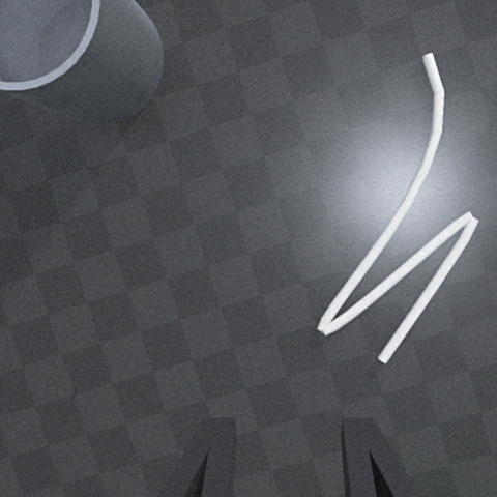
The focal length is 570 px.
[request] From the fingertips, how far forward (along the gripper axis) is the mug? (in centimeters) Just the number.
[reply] 25.5
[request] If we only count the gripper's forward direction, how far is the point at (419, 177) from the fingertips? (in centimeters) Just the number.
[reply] 20.7
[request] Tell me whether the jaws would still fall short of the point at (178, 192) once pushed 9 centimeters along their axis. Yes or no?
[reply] yes
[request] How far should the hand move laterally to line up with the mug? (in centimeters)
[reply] left: 12.9
